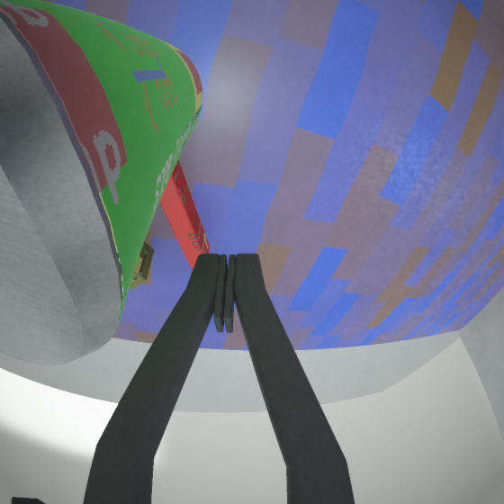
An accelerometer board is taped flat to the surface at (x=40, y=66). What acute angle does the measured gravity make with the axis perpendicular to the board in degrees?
85°
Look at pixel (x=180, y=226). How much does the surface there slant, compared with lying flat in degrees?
0°
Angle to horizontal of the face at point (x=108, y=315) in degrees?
45°
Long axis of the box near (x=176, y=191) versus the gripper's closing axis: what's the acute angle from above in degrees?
80°
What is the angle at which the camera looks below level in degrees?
48°
